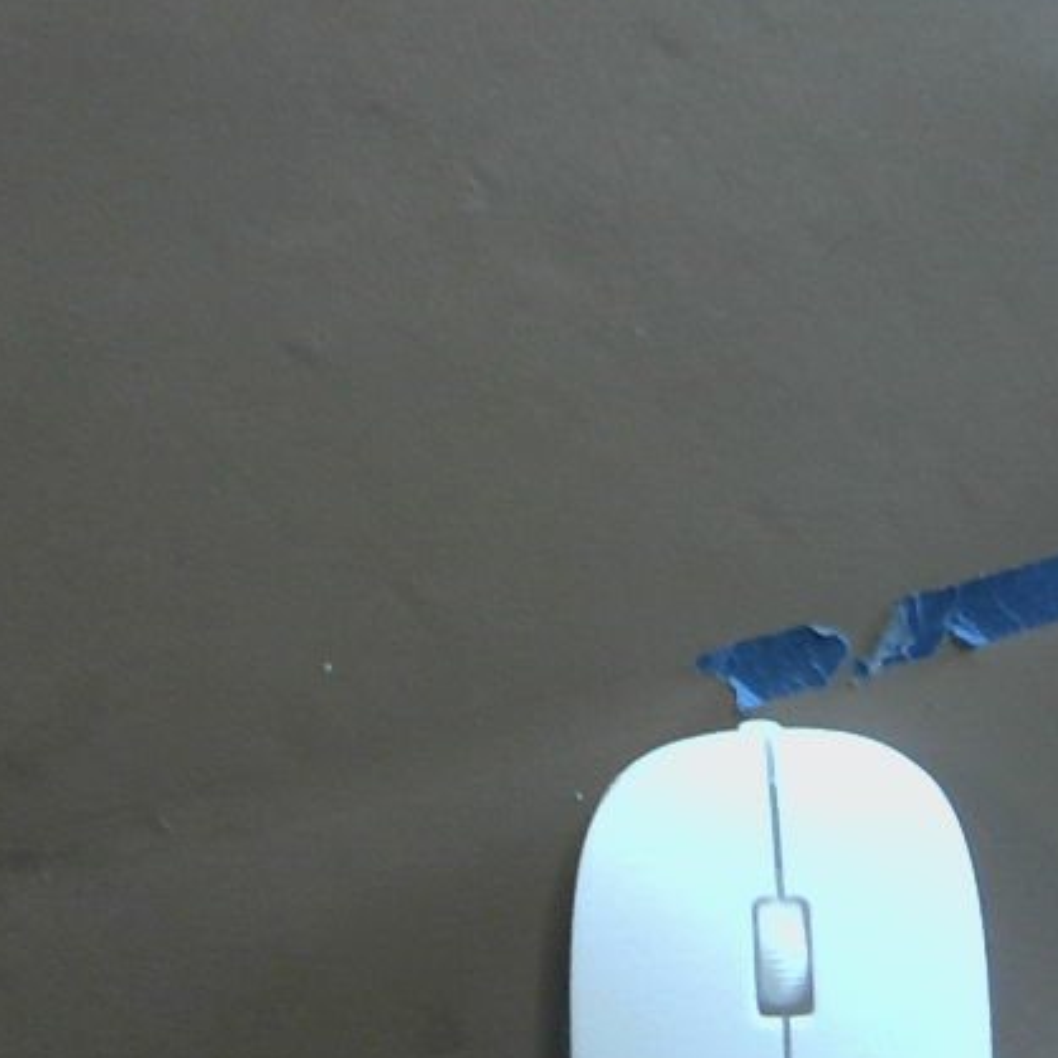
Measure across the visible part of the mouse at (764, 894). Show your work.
Real size ≈ 5.5 cm
Edges: (575, 894), (978, 894)
Size in pixels = 978 - 575 = 403 px
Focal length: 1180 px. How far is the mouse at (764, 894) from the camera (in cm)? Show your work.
Depth = focal length × real size / size in pixels = 1180 × 5.5 / 403 = 16.1 cm
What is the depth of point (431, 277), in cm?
16.6
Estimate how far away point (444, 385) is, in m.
0.168
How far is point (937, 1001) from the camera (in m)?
0.157
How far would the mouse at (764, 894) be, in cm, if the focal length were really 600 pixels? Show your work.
Depth = focal length × real size / size in pixels = 600 × 5.5 / 403 = 8.2 cm
